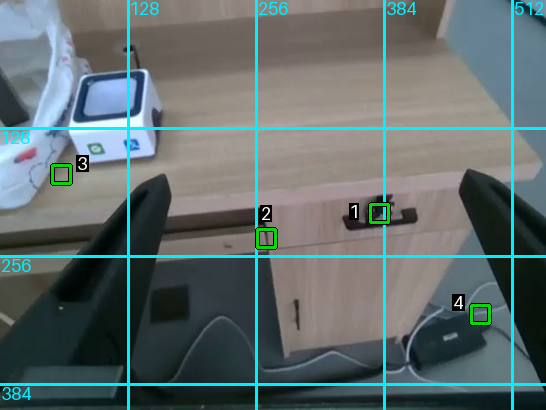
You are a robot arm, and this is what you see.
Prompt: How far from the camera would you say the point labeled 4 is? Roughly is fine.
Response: 1137 mm

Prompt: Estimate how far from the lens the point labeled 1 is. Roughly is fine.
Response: 517 mm

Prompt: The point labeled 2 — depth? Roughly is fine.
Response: 568 mm

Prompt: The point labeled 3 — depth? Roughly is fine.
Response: 492 mm

